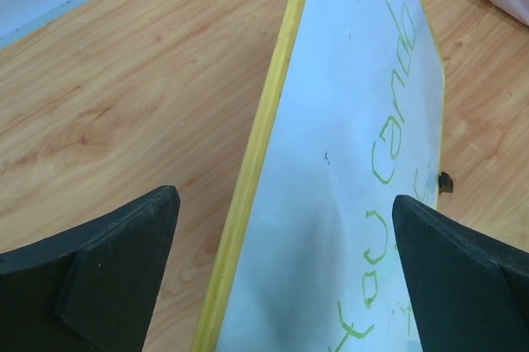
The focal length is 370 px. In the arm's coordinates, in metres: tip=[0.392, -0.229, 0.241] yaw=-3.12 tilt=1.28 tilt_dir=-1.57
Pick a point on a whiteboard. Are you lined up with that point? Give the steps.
Whiteboard: pixel (318, 299)
Spot straight below the gripper: (283, 198)
Error right in the image ≈ 0.017 m
Error up in the image ≈ -0.036 m
Image right, in the arm's axes = (cos(yaw), sin(yaw)) = (cos(-3.12), sin(-3.12)) = (-1.000, -0.022)
Image up, in the arm's axes = (-sin(yaw), cos(yaw)) = (0.022, -1.000)
Move = error right × image right + error up × image up = 0.017 × (-1.000, -0.022) + (-0.036) × (0.022, -1.000) = (-0.018, 0.036) m
Goal = tip + move = (0.392, -0.229) + (-0.018, 0.036) = (0.374, -0.193) m
Distance to move = √((-0.018)² + 0.036²) = 0.040 m
Lined up (within 0.02 m)? 0.040 ≥ 0.02, so no
